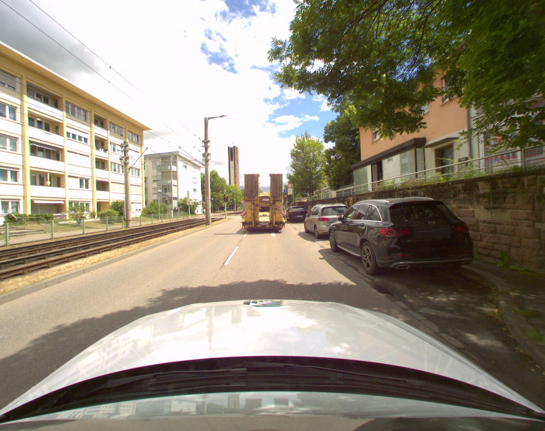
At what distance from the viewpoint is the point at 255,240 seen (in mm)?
11361

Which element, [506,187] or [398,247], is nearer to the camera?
[398,247]

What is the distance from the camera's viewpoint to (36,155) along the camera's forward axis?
22.5m

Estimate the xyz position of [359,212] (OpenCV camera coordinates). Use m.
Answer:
(2.15, -0.08, 6.29)

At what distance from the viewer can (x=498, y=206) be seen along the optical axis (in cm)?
543

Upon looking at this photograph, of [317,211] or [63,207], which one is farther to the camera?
[63,207]

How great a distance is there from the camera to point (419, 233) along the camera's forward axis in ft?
16.0

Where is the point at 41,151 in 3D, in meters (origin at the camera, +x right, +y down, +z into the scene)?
(-22.66, -6.22, 22.87)

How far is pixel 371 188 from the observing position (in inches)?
454

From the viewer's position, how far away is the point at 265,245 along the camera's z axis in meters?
10.0

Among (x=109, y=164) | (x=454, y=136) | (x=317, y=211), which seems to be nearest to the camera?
(x=454, y=136)

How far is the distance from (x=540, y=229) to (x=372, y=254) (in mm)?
2815

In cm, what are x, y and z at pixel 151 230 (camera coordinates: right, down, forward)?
(-1019, 120, 2037)

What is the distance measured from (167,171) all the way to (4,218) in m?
37.6

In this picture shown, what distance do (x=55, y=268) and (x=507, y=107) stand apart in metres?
9.91

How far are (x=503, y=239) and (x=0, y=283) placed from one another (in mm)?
11303

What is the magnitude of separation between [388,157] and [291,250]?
11319 mm

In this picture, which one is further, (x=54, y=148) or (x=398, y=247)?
(x=54, y=148)

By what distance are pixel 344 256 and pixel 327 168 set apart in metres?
22.5

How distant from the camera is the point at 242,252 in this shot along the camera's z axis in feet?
27.9

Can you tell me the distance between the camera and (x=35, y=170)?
2135 cm

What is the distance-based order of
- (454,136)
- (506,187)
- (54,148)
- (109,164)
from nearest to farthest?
(454,136)
(506,187)
(54,148)
(109,164)

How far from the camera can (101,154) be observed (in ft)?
96.5
